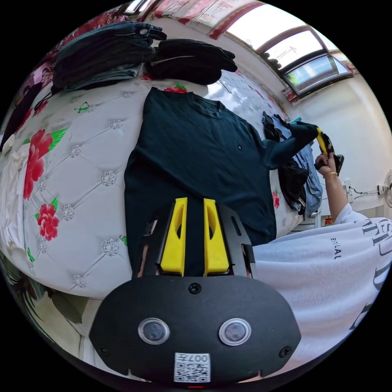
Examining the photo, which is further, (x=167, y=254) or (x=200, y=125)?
(x=200, y=125)

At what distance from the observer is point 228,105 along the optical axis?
15.95 inches

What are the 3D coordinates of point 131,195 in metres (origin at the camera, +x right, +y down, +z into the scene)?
(-0.118, -0.007, 0.188)

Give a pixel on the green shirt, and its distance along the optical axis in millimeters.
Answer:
[196,159], 263 millimeters

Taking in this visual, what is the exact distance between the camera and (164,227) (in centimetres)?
8.4

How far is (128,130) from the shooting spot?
0.206 metres

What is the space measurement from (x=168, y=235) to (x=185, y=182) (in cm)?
16.5

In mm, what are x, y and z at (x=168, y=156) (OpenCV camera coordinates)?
(-63, -93, 231)

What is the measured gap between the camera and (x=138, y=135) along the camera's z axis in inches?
8.53

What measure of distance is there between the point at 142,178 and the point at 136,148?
6.0 centimetres

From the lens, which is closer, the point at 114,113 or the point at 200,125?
the point at 114,113

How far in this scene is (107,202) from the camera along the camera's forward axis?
172 millimetres

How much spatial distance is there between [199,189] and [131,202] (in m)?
0.139

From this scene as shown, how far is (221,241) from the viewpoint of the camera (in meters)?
0.076

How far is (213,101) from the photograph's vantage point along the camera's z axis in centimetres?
35.4

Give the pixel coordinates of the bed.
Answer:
(77, 179)

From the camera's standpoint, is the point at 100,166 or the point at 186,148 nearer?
the point at 100,166

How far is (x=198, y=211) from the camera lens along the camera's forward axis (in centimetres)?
24.3

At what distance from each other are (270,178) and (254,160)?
132 mm
